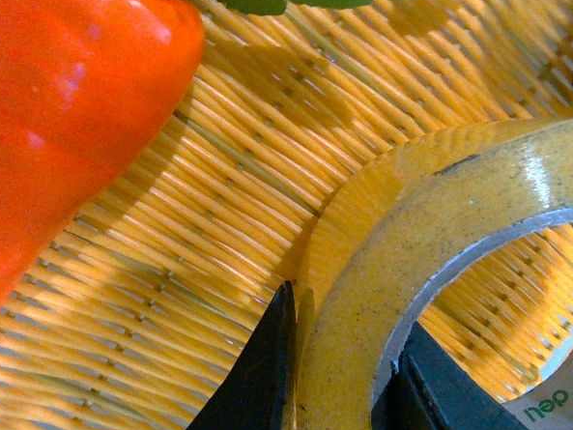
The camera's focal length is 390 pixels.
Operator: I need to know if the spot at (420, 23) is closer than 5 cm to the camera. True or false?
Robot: false
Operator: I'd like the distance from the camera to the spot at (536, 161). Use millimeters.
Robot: That's 62 mm.
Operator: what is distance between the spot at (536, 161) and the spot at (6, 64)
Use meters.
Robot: That's roughly 0.092 m.
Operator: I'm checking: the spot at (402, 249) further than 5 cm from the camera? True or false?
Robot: true
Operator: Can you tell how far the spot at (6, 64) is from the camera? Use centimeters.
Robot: Approximately 6.8 cm.
